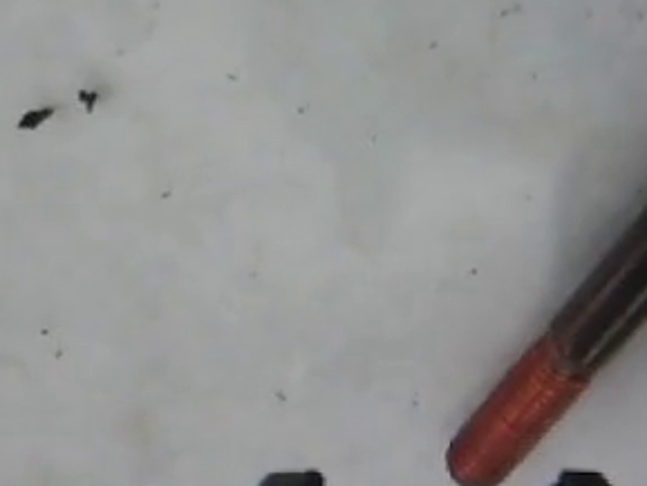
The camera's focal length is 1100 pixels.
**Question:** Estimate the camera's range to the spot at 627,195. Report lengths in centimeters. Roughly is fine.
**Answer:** 15 cm

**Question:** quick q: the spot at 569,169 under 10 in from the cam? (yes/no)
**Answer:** yes

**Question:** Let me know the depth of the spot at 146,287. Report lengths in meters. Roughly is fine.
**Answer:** 0.18 m

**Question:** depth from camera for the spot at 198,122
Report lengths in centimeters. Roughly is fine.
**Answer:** 17 cm

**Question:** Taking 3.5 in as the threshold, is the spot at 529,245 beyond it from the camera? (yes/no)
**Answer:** yes

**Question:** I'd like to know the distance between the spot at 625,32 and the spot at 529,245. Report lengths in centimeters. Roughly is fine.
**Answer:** 3 cm

